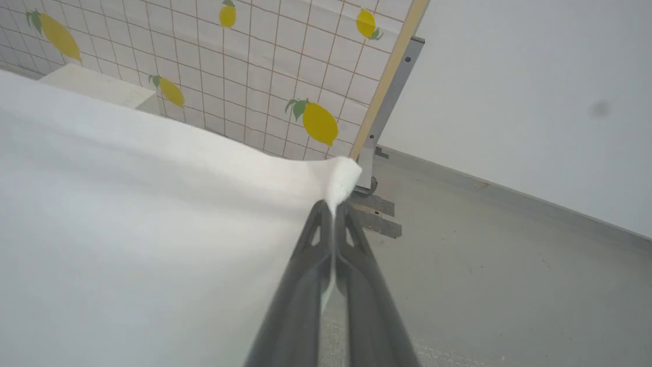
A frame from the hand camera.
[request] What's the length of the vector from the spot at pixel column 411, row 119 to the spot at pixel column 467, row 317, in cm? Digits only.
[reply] 47.8
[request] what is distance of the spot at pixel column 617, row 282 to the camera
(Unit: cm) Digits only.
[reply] 78.9
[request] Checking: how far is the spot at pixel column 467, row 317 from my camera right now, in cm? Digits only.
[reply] 63.0
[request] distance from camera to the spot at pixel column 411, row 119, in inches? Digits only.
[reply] 29.2
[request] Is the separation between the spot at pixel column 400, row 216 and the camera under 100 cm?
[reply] Yes
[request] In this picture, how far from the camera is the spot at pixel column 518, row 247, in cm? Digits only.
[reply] 80.3
